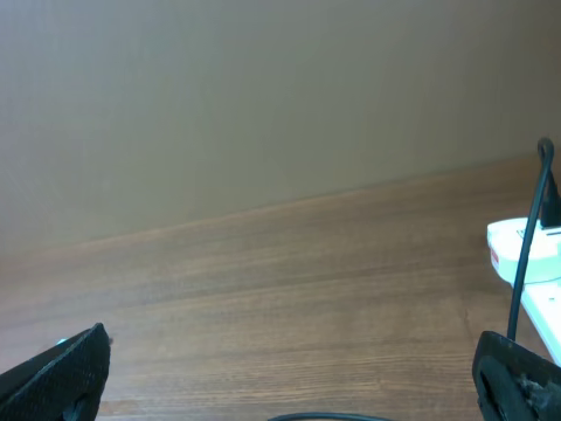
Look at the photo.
Need depth of the spot at pixel (262, 136) from the camera.
(a) 607 mm
(b) 1258 mm
(a)
How far away does the spot at pixel (521, 115) sit from the point where this was shot?
(a) 370 mm
(b) 540 mm
(b)
More than 200 mm between the camera and the spot at pixel (220, 290)?
(a) No
(b) Yes
(b)
I want to know how far the spot at pixel (52, 399) is from the camera.
(a) 113 mm
(b) 75 mm
(b)
